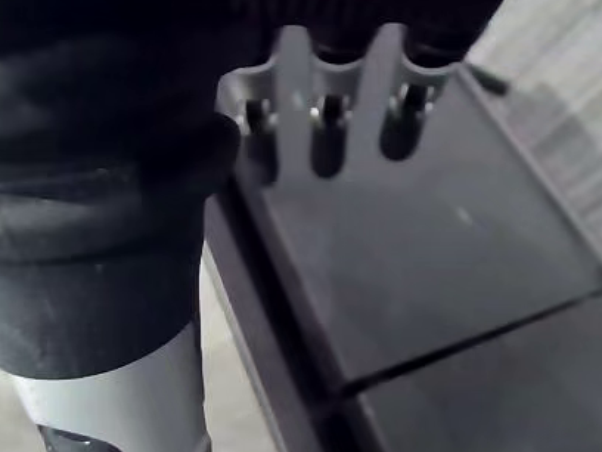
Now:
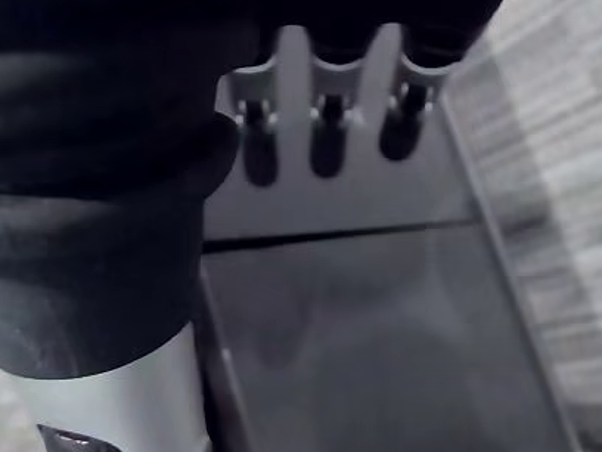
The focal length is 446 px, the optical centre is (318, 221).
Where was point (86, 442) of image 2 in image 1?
on the gripper
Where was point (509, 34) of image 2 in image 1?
[585, 91]
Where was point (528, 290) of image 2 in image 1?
out of view
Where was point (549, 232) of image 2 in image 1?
out of view
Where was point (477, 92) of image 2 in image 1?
[567, 150]
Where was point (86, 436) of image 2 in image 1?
on the gripper
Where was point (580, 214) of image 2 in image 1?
out of view
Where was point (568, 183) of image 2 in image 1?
out of view
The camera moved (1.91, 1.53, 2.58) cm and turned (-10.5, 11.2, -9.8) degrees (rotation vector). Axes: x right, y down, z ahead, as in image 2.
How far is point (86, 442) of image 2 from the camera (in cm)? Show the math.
In image 1: it moves with the camera, so can't triangulate
Estimated depth ≈ 8.7 cm
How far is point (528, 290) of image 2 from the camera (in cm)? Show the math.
In image 1: out of view, so can't triangulate
Estimated depth ≈ 59.6 cm
